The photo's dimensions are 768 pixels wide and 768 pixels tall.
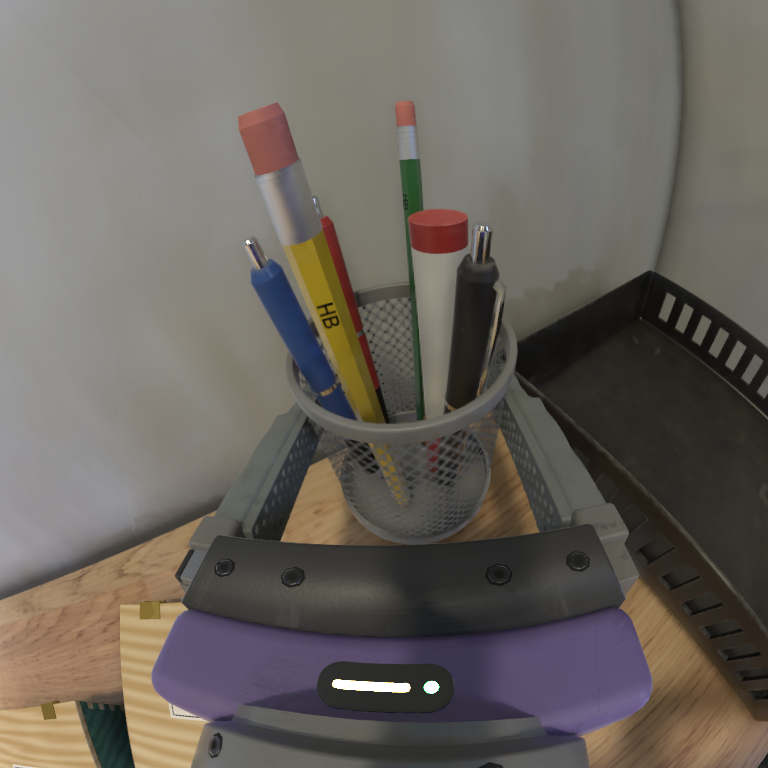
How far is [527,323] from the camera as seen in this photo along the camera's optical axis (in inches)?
11.76

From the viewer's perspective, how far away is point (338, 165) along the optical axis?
0.14m

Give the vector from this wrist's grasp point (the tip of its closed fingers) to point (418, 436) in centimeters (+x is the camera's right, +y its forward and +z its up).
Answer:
(-0.3, -7.8, -1.3)

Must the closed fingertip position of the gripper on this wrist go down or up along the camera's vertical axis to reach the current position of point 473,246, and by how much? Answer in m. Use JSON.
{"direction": "up", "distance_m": 0.030}

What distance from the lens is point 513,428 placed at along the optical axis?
114 millimetres

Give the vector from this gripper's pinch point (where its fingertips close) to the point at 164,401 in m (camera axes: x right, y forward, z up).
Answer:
(-0.140, 0.001, -0.009)

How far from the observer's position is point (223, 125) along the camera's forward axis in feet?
0.34

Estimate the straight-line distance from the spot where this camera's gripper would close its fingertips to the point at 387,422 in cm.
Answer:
2.3

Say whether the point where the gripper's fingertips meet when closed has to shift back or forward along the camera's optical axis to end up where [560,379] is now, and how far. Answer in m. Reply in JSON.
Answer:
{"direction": "forward", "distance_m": 0.098}

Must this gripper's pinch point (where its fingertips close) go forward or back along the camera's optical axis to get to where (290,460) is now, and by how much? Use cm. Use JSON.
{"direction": "back", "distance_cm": 5.7}

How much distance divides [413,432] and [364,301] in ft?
0.26

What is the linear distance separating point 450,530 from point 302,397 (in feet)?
0.33

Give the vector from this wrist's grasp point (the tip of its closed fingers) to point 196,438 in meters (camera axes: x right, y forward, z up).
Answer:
(-0.134, 0.027, -0.034)

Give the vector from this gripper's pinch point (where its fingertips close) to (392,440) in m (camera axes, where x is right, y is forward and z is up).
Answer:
(-0.010, -0.076, -0.014)

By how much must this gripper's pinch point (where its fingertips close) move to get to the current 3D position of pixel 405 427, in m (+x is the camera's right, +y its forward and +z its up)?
(-0.006, -0.079, -0.011)

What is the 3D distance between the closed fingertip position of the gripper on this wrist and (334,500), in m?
0.11

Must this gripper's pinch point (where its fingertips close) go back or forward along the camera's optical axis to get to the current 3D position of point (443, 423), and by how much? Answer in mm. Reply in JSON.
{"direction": "back", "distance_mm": 79}

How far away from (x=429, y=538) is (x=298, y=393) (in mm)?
98

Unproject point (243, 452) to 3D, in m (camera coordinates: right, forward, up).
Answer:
(-0.099, 0.222, -0.048)

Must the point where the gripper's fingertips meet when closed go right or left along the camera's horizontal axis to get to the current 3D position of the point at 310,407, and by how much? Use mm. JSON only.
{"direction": "left", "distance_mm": 34}
